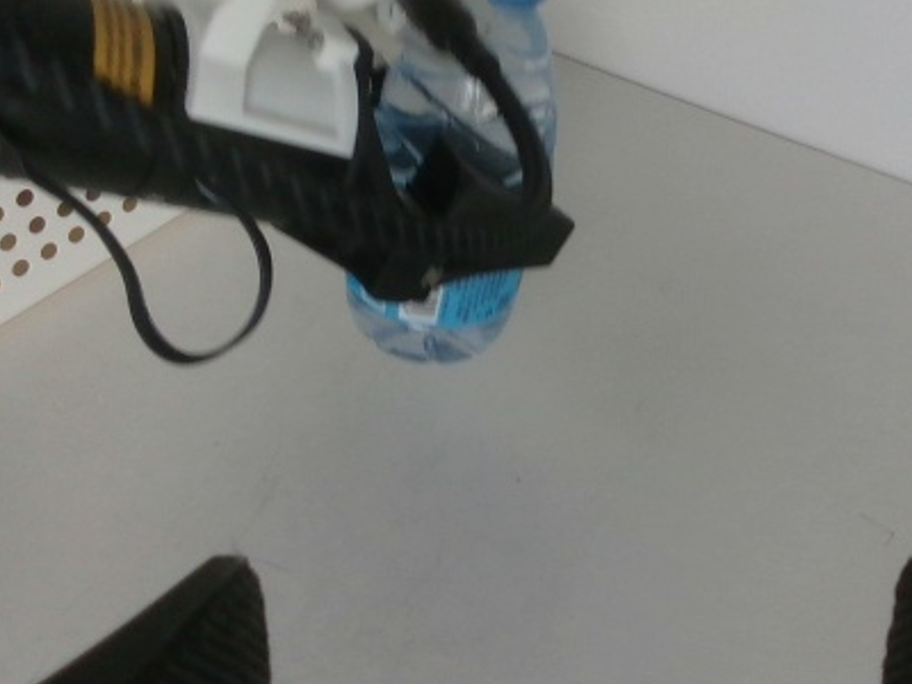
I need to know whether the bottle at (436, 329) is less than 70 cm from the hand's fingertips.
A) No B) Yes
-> B
